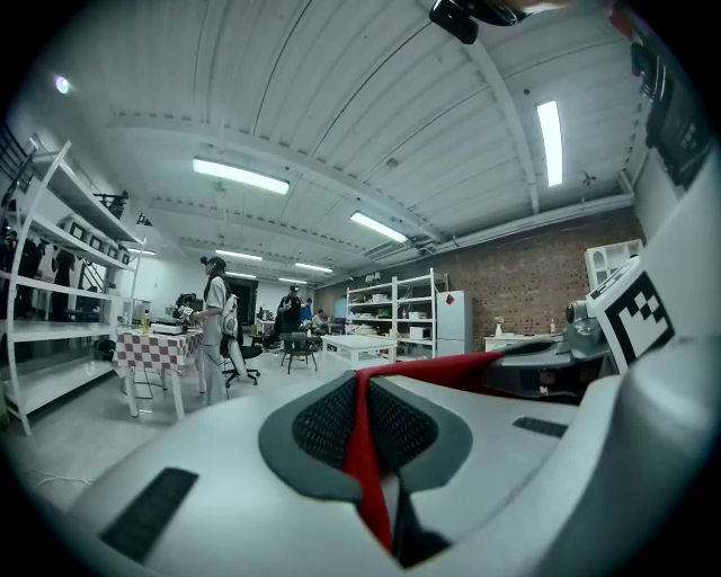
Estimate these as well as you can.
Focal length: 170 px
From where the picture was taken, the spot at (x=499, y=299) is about 2.8 m away.
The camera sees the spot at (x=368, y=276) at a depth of 5.2 m.
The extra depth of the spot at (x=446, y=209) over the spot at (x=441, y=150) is 1.2 m.
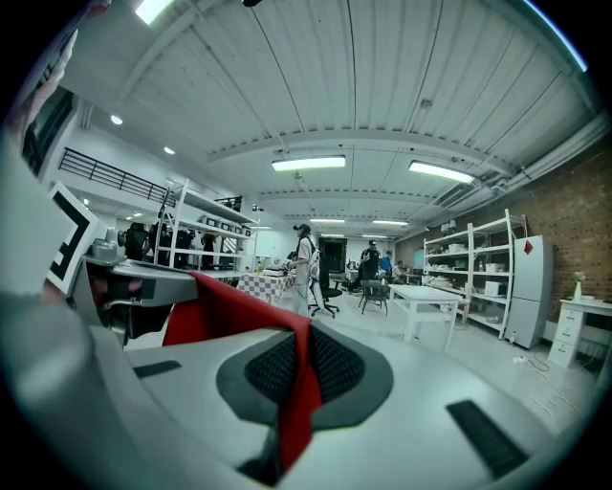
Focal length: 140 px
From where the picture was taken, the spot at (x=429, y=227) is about 4.2 m away.
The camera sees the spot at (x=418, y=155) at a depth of 2.0 m.
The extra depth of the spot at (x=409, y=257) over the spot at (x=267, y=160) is 2.3 m.
